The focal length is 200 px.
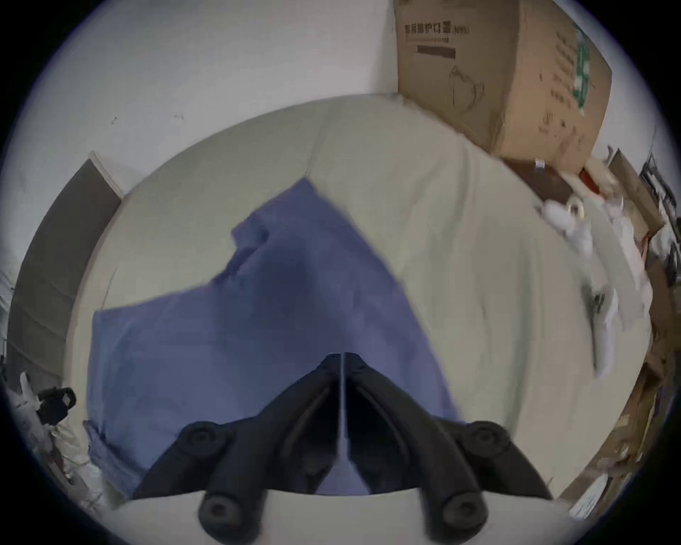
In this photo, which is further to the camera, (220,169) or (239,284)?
(220,169)

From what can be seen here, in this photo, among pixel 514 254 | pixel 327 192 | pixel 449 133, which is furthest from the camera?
pixel 449 133

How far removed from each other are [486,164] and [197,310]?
53.7 cm

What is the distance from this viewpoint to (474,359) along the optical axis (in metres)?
0.149

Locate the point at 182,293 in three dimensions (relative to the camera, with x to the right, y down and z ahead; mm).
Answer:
(-218, 29, 223)

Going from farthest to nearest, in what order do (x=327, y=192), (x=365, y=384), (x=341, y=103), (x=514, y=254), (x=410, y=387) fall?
(x=341, y=103)
(x=327, y=192)
(x=514, y=254)
(x=410, y=387)
(x=365, y=384)

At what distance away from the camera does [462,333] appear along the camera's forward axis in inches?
6.44

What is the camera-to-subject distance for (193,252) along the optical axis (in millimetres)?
257

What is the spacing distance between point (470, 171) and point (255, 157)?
44.0cm

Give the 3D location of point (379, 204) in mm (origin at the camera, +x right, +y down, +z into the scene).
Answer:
(52, -90, 252)

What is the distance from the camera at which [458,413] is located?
12.9 cm

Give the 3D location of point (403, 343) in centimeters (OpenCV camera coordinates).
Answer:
(5.6, 6.3, 16.8)

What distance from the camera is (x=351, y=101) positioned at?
0.538m

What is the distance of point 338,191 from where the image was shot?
0.897 ft

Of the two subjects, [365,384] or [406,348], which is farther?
[406,348]

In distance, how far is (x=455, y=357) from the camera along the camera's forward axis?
0.154 meters

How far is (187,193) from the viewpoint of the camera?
0.363 metres

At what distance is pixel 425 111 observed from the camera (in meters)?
0.446

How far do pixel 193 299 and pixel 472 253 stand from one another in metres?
0.351

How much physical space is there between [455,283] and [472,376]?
0.311 feet

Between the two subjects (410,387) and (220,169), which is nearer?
(410,387)

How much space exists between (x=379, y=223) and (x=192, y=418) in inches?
12.46

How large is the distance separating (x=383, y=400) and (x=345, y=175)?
1.002 ft
